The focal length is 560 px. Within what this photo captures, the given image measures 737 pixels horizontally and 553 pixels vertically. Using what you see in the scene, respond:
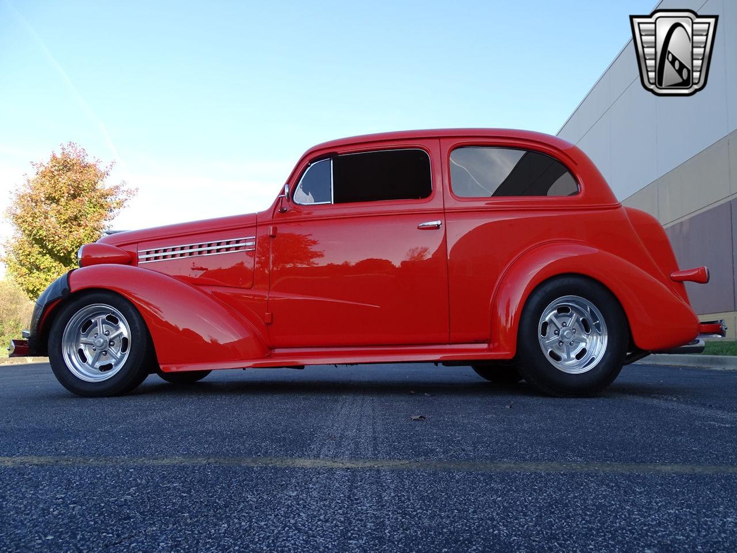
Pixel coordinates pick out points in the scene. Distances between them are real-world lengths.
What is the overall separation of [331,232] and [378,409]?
1.47 m

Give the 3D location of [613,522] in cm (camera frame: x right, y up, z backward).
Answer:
(67, -67, -154)

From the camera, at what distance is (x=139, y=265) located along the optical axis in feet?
15.0

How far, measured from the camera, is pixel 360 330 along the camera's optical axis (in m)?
4.22

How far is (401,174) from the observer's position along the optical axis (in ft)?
14.7

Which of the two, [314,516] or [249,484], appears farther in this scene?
[249,484]

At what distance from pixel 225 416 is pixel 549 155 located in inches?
126

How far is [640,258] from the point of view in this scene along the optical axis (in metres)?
4.22

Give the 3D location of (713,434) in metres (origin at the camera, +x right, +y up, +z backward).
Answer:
(1.65, -0.76, -2.70)

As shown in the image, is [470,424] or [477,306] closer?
[470,424]

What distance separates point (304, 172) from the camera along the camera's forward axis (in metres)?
4.64

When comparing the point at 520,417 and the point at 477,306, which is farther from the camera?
the point at 477,306

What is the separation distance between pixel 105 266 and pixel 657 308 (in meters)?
4.13

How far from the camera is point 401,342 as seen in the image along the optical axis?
4211 millimetres

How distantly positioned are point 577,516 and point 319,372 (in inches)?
217

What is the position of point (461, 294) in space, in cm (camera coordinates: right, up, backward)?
(69, -13, -418)

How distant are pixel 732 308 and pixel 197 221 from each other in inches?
509

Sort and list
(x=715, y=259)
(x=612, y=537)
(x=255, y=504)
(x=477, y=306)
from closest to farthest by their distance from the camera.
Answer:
(x=612, y=537) < (x=255, y=504) < (x=477, y=306) < (x=715, y=259)

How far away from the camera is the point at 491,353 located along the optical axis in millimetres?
4051

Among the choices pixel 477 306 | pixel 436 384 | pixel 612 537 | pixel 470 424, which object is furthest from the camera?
pixel 436 384

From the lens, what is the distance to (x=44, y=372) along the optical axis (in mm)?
8117

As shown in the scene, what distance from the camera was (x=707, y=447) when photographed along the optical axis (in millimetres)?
2439

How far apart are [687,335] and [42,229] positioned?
59.1 ft
